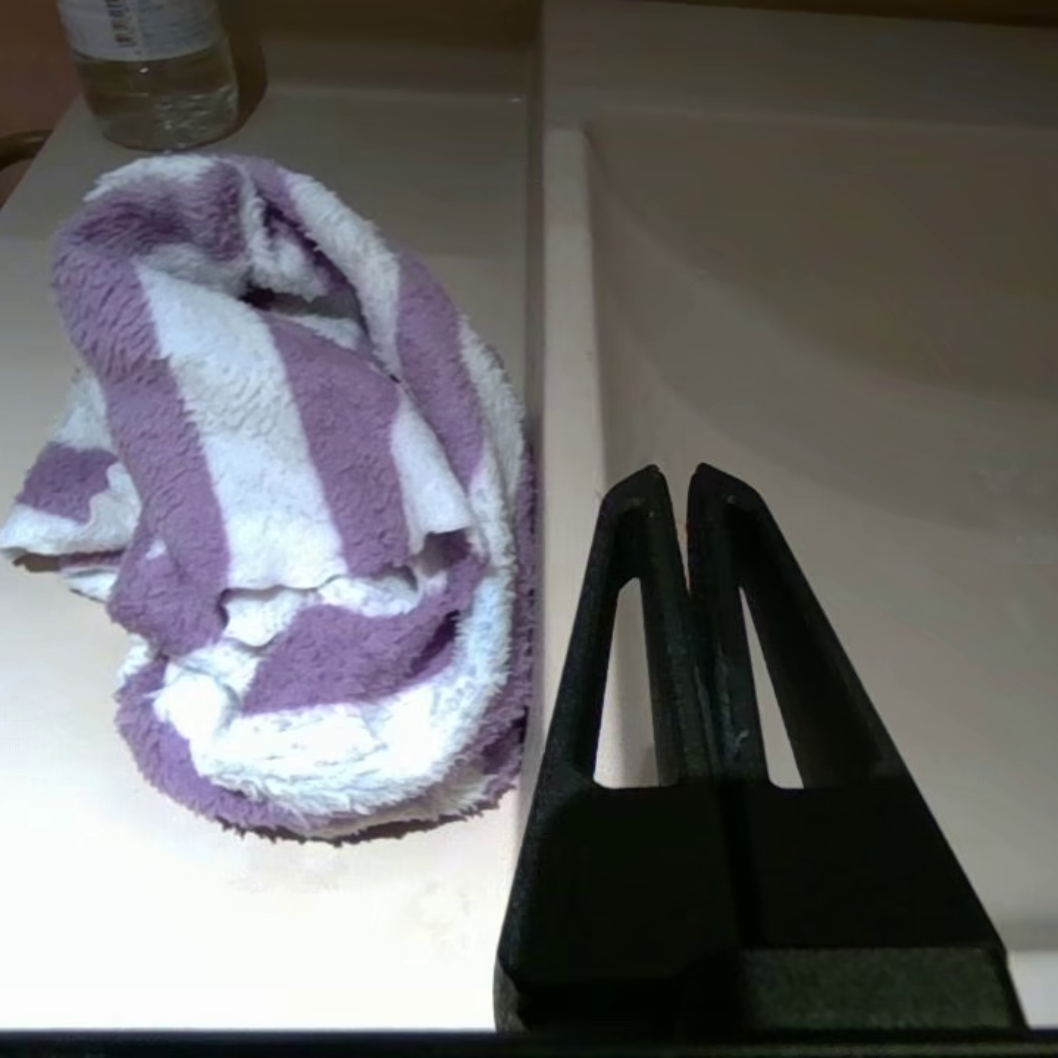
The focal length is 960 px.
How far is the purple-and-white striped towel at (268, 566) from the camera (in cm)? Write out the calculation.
True size ≈ 16.9 cm
Edges: (262, 833), (278, 165)
Size in the image = sqrt((278 - 262)^2 + (833 - 165)^2) = 668 px
Distance from the camera = focal length * true size / size in the image = 960 * 16.9 / 668 = 24.3 cm
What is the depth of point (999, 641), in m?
0.32
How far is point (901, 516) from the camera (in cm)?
36.1
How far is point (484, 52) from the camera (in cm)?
50.8
